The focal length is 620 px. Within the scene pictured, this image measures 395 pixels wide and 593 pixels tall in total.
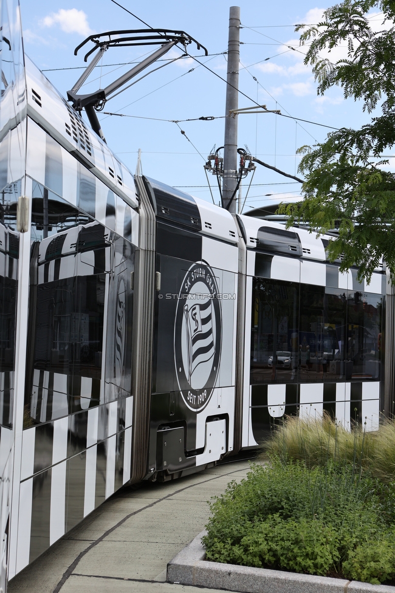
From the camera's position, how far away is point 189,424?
6898 mm

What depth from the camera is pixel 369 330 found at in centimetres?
990

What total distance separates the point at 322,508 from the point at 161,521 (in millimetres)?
1690

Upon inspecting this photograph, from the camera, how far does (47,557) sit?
453 cm

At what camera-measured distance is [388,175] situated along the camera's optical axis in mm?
5547

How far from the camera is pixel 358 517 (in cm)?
434

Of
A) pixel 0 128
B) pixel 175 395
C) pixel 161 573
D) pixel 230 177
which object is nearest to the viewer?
pixel 0 128

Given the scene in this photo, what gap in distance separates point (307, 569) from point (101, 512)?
8.43 ft

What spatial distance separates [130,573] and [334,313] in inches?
232

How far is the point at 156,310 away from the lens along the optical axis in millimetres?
6410

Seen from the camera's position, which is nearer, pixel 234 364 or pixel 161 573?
pixel 161 573

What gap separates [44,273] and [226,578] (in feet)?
7.20

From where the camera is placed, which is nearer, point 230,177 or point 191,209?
point 191,209

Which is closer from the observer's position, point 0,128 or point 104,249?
point 0,128

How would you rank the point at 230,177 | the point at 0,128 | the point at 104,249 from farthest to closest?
the point at 230,177, the point at 104,249, the point at 0,128

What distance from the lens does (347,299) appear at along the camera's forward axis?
9.52 metres

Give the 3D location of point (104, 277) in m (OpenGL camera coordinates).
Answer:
(-0.75, 0.15, -4.99)

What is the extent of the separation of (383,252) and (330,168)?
2.88ft

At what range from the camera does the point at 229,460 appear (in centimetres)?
870

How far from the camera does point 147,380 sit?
6230mm

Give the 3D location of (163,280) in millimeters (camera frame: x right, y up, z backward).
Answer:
(-356, 170, -6535)

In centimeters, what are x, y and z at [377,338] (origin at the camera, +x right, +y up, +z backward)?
(293, -69, -1007)

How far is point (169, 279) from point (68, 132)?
2.69 metres
